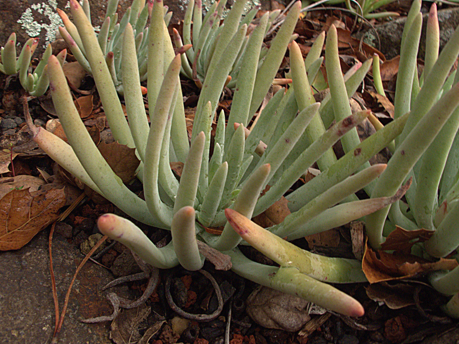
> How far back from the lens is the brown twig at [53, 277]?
216 mm
